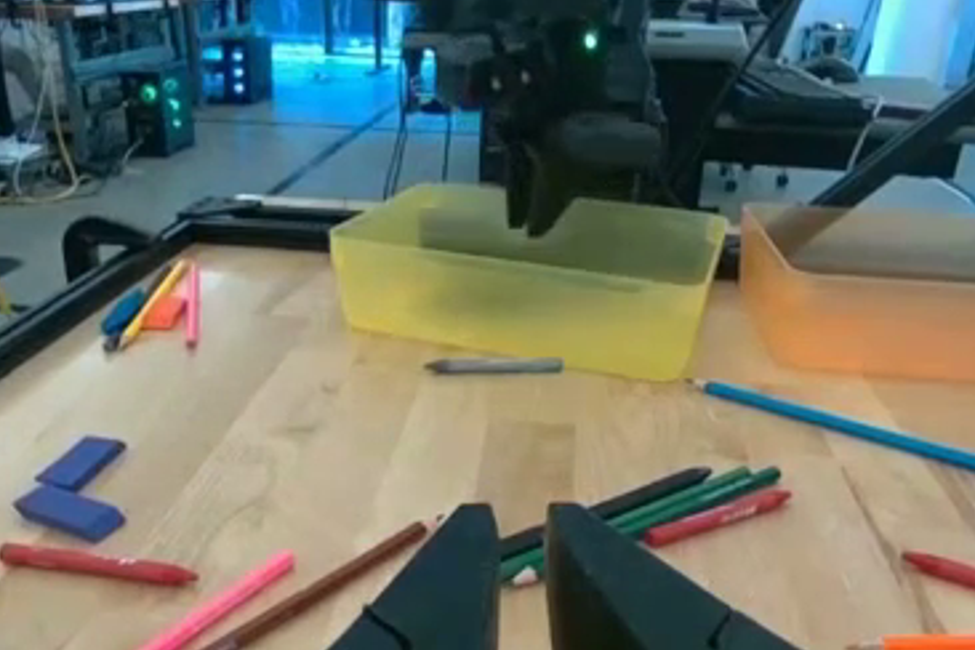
In this image, the blue eraser near 73,512 sits on the gripper's left.
For the fingers to line up with the grey pen near 451,366, the hand should shift 0.007 meters to the left.
Projected onto the approach axis, the distance from the fingertips to the grey pen near 451,366 comes to 0.425 meters.
The along-axis distance from the fingertips to the blue eraser near 73,512 works out to 0.255 meters.
